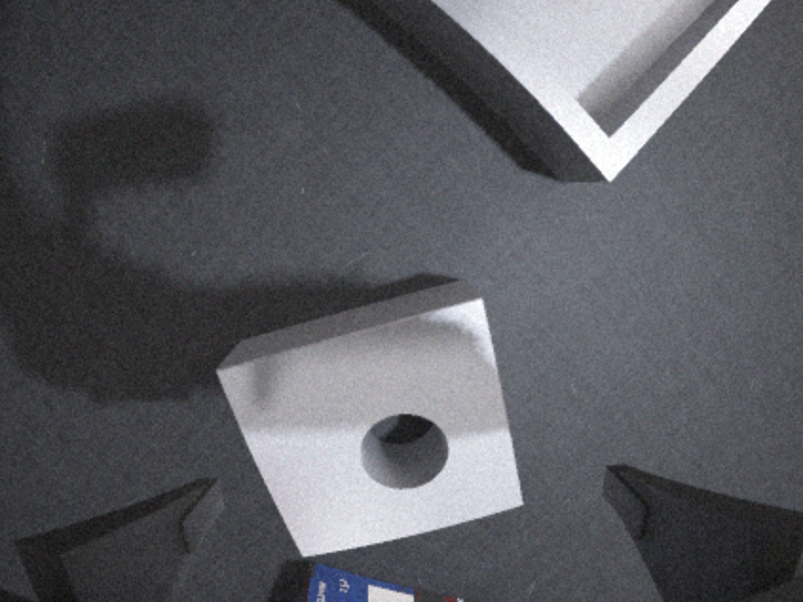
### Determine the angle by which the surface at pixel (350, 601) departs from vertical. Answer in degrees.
0 degrees

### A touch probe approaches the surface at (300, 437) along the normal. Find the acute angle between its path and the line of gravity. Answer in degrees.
0 degrees

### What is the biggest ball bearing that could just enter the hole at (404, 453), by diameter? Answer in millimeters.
29mm

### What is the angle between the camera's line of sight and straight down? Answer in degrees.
13 degrees

